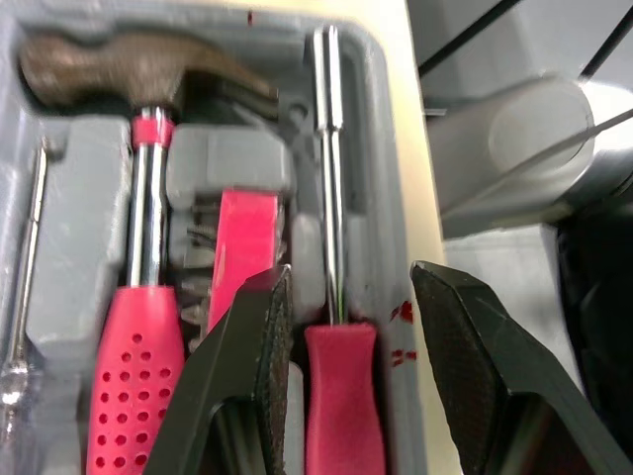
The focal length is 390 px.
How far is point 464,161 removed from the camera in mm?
250

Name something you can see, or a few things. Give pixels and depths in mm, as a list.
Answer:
- red-handled screwdriver [335,415]: 98 mm

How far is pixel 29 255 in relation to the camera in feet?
0.32

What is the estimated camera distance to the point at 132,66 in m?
0.11

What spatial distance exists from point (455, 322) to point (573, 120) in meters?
0.20

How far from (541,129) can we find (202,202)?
0.664 ft

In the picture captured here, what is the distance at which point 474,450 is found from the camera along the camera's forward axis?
69mm

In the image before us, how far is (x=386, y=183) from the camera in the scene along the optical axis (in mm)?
119

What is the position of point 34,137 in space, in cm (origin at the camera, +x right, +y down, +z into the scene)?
(-8.0, -2.9, 10.8)

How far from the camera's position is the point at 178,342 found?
0.10 metres

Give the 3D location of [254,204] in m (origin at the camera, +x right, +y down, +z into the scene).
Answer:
(-0.018, -0.010, 0.110)

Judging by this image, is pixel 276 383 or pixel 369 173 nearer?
pixel 276 383

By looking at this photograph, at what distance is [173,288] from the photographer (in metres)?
0.10

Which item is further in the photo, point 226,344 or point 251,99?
point 251,99

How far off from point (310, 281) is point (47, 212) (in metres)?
0.07

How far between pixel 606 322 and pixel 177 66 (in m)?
0.24

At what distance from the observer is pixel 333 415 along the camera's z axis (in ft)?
0.32

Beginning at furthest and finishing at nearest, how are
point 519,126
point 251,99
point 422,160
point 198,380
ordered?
point 519,126, point 422,160, point 251,99, point 198,380
